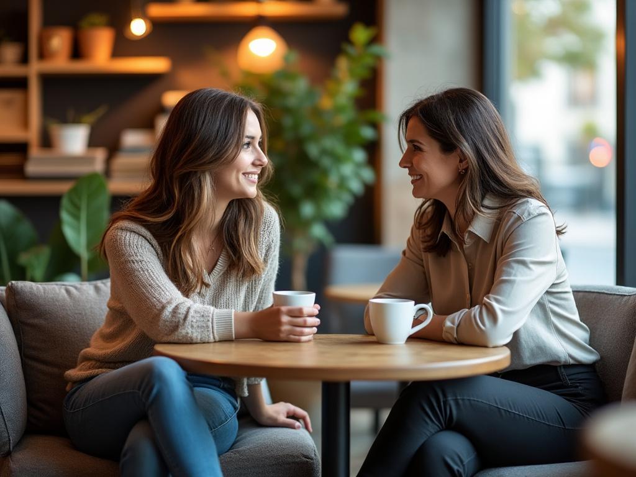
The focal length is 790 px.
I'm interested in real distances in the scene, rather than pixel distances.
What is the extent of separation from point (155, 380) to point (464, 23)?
11.3 ft

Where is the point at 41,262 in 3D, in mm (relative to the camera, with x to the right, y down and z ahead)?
(-1181, 102, 3389)

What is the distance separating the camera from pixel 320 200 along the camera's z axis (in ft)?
14.1

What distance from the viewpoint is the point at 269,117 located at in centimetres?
426

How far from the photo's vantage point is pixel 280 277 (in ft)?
15.7

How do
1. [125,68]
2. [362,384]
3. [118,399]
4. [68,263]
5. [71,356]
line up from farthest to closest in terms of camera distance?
[125,68], [68,263], [362,384], [71,356], [118,399]

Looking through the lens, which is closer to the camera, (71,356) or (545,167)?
(71,356)

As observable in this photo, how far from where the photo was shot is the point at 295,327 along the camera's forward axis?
1700 mm

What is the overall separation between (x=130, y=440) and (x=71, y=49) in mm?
3484

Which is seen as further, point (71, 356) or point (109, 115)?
point (109, 115)

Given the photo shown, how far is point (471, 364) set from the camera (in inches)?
58.3

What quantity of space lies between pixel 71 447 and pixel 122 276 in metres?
0.45

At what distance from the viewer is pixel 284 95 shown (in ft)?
14.0

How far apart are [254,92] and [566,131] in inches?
66.2

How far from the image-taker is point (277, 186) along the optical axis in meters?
4.32

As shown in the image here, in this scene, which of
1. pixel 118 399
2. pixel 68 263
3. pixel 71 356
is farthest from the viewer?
pixel 68 263

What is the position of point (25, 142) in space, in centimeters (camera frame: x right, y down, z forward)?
(-171, -56, 464)

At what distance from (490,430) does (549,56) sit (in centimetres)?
239

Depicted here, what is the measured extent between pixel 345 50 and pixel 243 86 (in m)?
0.71

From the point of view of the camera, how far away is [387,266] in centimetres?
382

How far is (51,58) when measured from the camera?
446 cm

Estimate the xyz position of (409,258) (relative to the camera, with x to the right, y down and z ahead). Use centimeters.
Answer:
(24, 5, 207)
